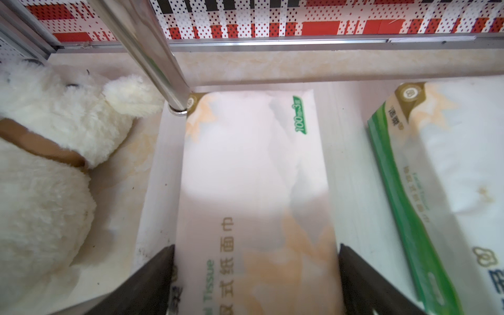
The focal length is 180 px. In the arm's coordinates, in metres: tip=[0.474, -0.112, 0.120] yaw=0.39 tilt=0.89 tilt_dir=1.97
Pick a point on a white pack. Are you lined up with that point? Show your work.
White pack: at (251, 163)
Where the gripper would land if it went straight down: (254, 255)
Error right in the image ~ -0.001 m
Error up in the image ~ 0.044 m
Image right, in the arm's axes = (cos(yaw), sin(yaw)) = (cos(0.39), sin(0.39)) = (0.925, 0.380)
Image up, in the arm's axes = (-sin(yaw), cos(yaw)) = (-0.380, 0.925)
Move = error right * image right + error up * image up = -0.001 * (0.925, 0.380) + 0.044 * (-0.380, 0.925) = (-0.018, 0.040) m
Goal = tip + move = (0.474, -0.112) + (-0.018, 0.040) = (0.456, -0.072) m
Distance to move = sqrt((-0.018)**2 + 0.040**2) = 0.044 m
Lined up (within 0.02 m)? 0.044 >= 0.02, so no
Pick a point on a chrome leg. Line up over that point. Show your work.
Chrome leg: at (148, 54)
Where the gripper would land if it went straight down: (254, 255)
Error right in the image ~ -0.073 m
Error up in the image ~ 0.120 m
Image right, in the arm's axes = (cos(yaw), sin(yaw)) = (cos(0.39), sin(0.39)) = (0.925, 0.380)
Image up, in the arm's axes = (-sin(yaw), cos(yaw)) = (-0.380, 0.925)
Move = error right * image right + error up * image up = -0.073 * (0.925, 0.380) + 0.120 * (-0.380, 0.925) = (-0.113, 0.083) m
Goal = tip + move = (0.474, -0.112) + (-0.113, 0.083) = (0.361, -0.029) m
Distance to move = sqrt((-0.113)**2 + 0.083**2) = 0.140 m
Already lined up (within 0.02 m)? 0.140 >= 0.02, so no
